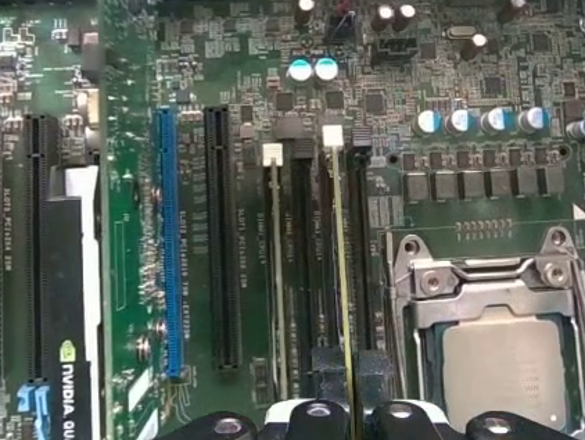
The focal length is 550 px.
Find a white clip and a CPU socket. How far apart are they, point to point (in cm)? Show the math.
White clip: pixel (333, 138), depth ≈ 18.3 cm
CPU socket: pixel (503, 364), depth ≈ 19.2 cm
Offset in the image plane ≈ 9.9 cm
Depth offset = 19.2 − 18.3 = 0.9 cm
Straight-line distance = √(offset in the image plane² + depth offset²) = √(9.9² + 0.9²) = 9.9 cm
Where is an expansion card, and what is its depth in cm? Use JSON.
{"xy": [67, 379], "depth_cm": 12.2}
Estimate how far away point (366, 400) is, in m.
0.124
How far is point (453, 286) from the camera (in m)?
0.198
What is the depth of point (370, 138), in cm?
18.4
